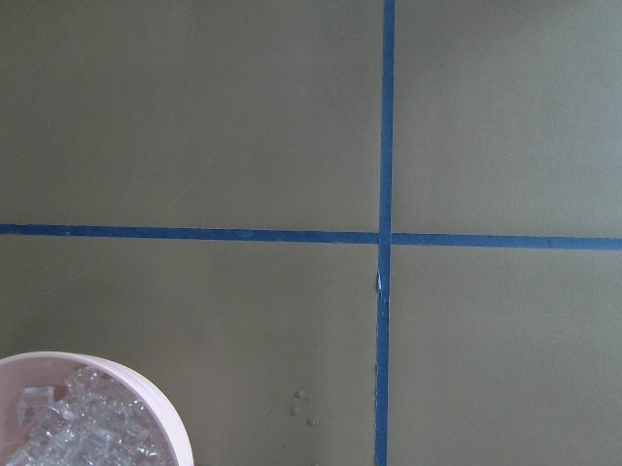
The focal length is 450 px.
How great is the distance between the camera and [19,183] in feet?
1.392

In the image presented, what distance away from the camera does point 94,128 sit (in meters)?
0.425

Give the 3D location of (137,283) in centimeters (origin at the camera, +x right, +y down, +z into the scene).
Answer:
(-15.7, 4.7, 40.4)

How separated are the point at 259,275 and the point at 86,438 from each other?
18.2cm

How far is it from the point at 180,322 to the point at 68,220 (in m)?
0.144

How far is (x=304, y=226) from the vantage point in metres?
0.398

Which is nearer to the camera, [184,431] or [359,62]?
[184,431]

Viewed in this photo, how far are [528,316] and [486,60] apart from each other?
227 millimetres

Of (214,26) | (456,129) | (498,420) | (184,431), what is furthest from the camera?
(214,26)

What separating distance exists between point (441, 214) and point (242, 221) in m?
0.175

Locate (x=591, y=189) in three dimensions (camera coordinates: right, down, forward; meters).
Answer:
(0.238, -0.036, 0.382)

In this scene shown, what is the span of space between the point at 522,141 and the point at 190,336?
13.23 inches

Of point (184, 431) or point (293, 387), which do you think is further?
point (293, 387)

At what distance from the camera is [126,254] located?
40.8 centimetres

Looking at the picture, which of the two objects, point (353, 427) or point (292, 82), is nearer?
point (353, 427)

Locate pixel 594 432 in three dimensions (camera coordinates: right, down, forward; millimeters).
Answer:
(227, 162, 359)

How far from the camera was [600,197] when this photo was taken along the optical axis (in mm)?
381

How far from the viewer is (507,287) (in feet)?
1.240

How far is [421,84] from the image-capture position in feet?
1.328

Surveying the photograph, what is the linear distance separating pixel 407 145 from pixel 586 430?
10.88 inches

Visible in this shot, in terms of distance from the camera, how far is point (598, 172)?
0.383 metres

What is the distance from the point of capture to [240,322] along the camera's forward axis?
0.392 m

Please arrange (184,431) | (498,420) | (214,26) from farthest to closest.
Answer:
(214,26), (498,420), (184,431)
